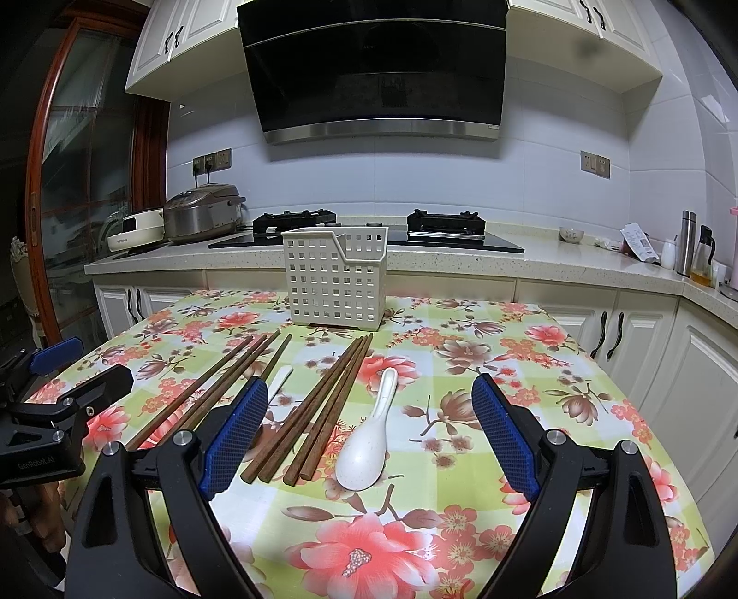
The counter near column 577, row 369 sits 0.30 m from the camera.
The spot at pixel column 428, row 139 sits 0.96 m from the camera.
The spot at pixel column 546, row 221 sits 0.99 m from the camera.
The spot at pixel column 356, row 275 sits 0.40 m from the camera.
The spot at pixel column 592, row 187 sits 0.88 m from the camera.
